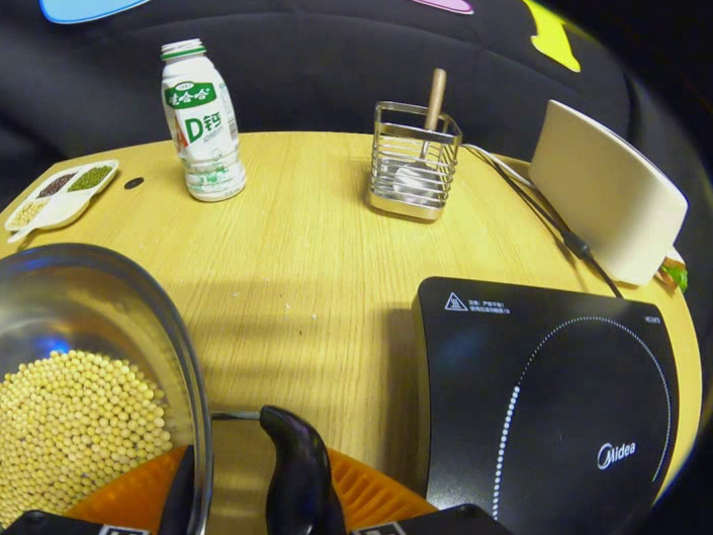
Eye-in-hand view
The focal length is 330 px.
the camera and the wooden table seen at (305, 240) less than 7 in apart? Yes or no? No.
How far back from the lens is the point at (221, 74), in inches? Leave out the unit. 18.1
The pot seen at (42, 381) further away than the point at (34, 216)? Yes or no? No.
